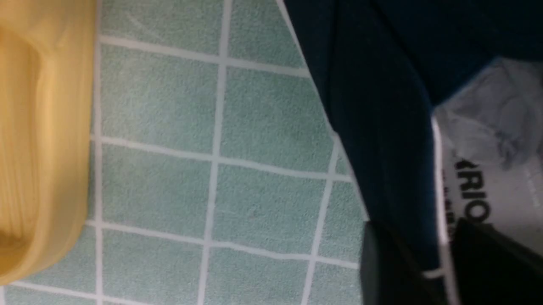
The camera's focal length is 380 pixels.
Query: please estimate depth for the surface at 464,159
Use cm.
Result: 13.2cm
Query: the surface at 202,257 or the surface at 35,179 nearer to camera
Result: the surface at 35,179
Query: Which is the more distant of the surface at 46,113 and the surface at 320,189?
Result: the surface at 320,189
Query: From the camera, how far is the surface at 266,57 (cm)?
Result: 14.1cm
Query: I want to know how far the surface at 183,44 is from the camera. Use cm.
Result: 14.0cm
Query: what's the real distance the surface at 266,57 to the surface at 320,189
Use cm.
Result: 5.7cm
